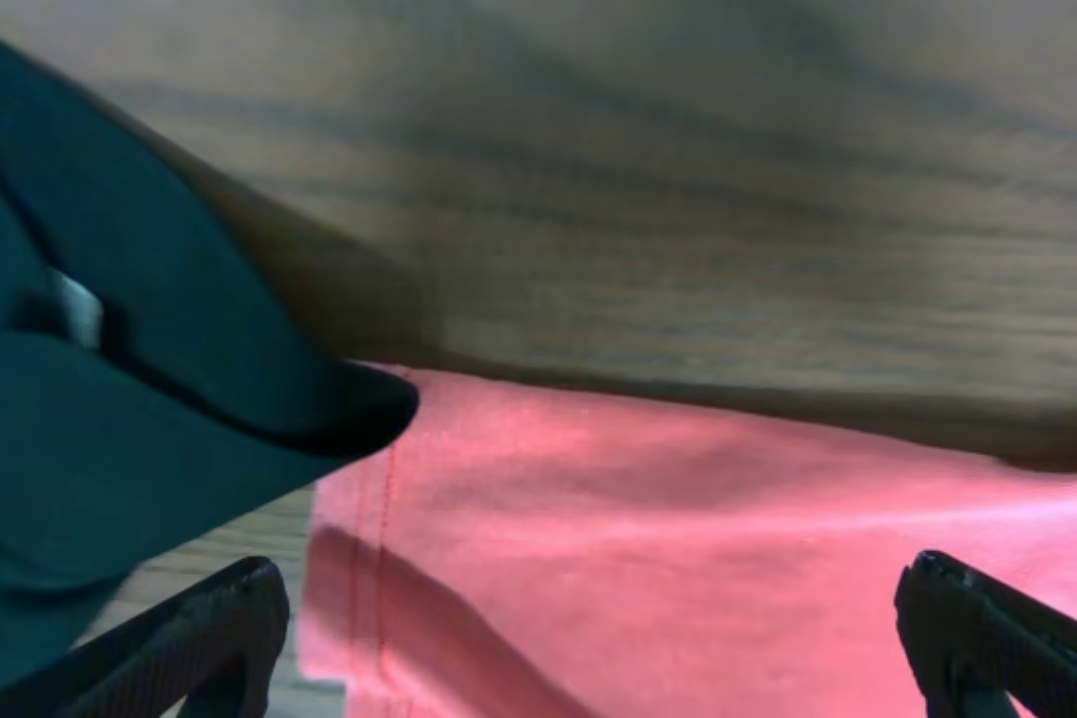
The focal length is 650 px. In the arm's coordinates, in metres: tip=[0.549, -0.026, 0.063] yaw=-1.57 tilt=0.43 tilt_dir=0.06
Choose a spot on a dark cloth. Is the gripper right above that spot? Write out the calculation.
Dark cloth: pixel (130, 439)
Where the gripper would land: (596, 484)
Offset right in the picture ≈ -0.111 m
Offset up in the picture ≈ 0.012 m
Picture right, in the arm's axes = (cos(yaw), sin(yaw)) = (cos(-1.57), sin(-1.57)) = (0.001, -1.000)
Picture up, in the arm's axes = (-sin(yaw), cos(yaw)) = (1.000, 0.001)
Move = offset right · picture right + offset up · picture up = -0.111 · (0.001, -1.000) + 0.012 · (1.000, 0.001) = (0.012, 0.111) m
Goal = tip + move = (0.549, -0.026) + (0.012, 0.111) = (0.561, 0.085) m
Length of the move = √(0.012² + 0.111²) = 0.112 m
Lined up (within 0.02 m)? 0.112 ≥ 0.02, so no
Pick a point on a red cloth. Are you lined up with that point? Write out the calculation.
Red cloth: pixel (595, 555)
Where the gripper would land: (596, 484)
Offset right in the picture ≈ 0.000 m
Offset up in the picture ≈ -0.019 m
Picture right, in the arm's axes = (cos(yaw), sin(yaw)) = (cos(-1.57), sin(-1.57)) = (0.001, -1.000)
Picture up, in the arm's axes = (-sin(yaw), cos(yaw)) = (1.000, 0.001)
Move = offset right · picture right + offset up · picture up = 0.000 · (0.001, -1.000) + (-0.019) · (1.000, 0.001) = (-0.019, 0.000) m
Goal = tip + move = (0.549, -0.026) + (-0.019, 0.000) = (0.530, -0.026) m
Length of the move = √((-0.019)² + 0.000²) = 0.019 m
Lined up (within 0.02 m)? 0.019 < 0.02, so yes
